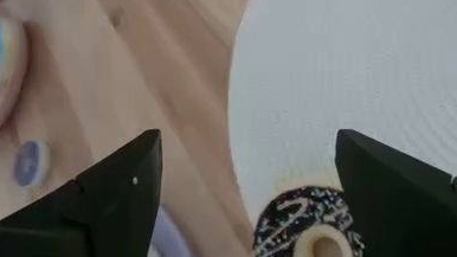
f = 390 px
Say whether the chocolate donut at (311, 244) is left of the gripper. Write 1 for yes and 0 for no.
0
up or down in the cam view to aim at the chocolate donut at (311, 244)
Answer in a sentence.
Shift down, then it points at the chocolate donut at (311, 244).
What is the forward (approach-axis) distance from the jaw tips to the chocolate donut at (311, 244)? Answer in a sentence.
It's 6.3 cm.
